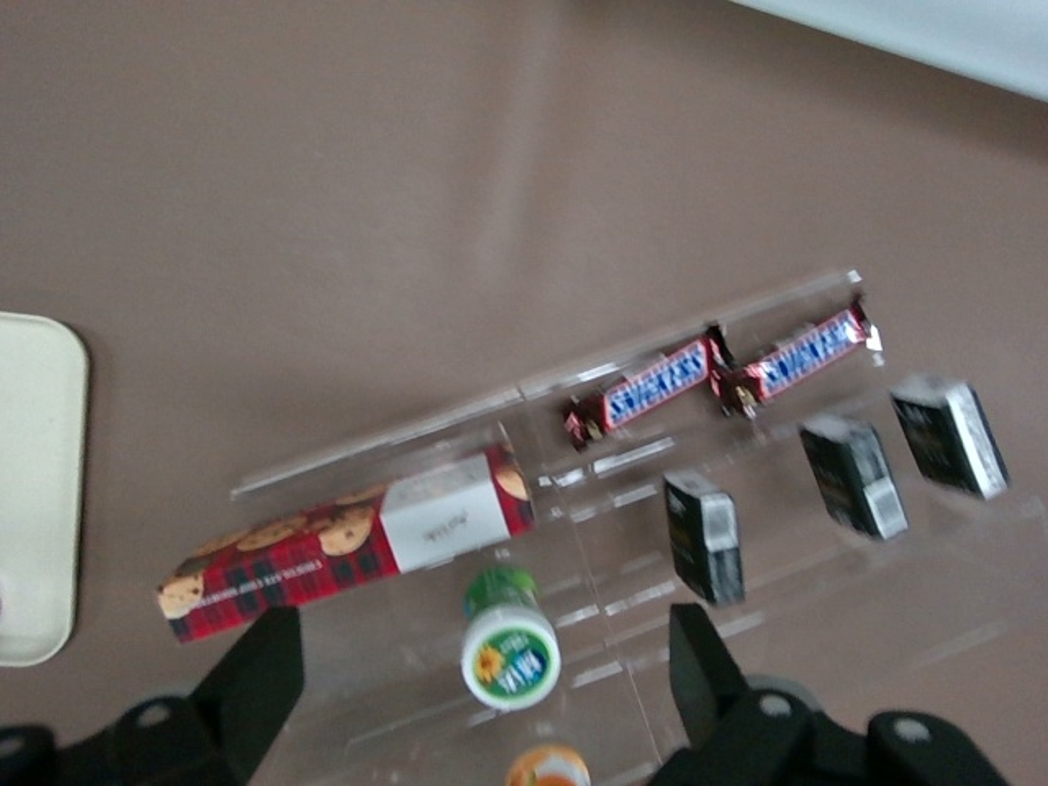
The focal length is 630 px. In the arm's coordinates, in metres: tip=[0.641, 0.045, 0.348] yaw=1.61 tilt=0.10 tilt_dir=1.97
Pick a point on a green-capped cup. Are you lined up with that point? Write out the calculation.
Green-capped cup: pixel (510, 645)
Where the gripper would land: (479, 421)
Gap right in the image ≈ 0.013 m
Gap up in the image ≈ -0.106 m
Image right, in the arm's axes = (cos(yaw), sin(yaw)) = (cos(1.61), sin(1.61)) = (-0.039, 0.999)
Image up, in the arm's axes = (-sin(yaw), cos(yaw)) = (-0.999, -0.039)
Move = gap right × image right + gap up × image up = 0.013 × (-0.039, 0.999) + (-0.106) × (-0.999, -0.039) = (0.105, 0.017) m
Target = tip + move = (0.641, 0.045) + (0.105, 0.017) = (0.746, 0.062) m
Distance to move = √(0.105² + 0.017²) = 0.106 m
Lined up (within 0.02 m)? 0.106 ≥ 0.02, so no
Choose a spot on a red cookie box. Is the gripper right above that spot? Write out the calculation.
Red cookie box: pixel (352, 546)
Where the gripper would land: (479, 421)
Gap right in the image ≈ -0.082 m
Gap up in the image ≈ -0.062 m
Image right, in the arm's axes = (cos(yaw), sin(yaw)) = (cos(1.61), sin(1.61)) = (-0.039, 0.999)
Image up, in the arm's axes = (-sin(yaw), cos(yaw)) = (-0.999, -0.039)
Move = gap right × image right + gap up × image up = -0.082 × (-0.039, 0.999) + (-0.062) × (-0.999, -0.039) = (0.065, -0.080) m
Target = tip + move = (0.641, 0.045) + (0.065, -0.080) = (0.706, -0.035) m
Distance to move = √(0.065² + (-0.080)²) = 0.103 m
Lined up (within 0.02 m)? 0.103 ≥ 0.02, so no
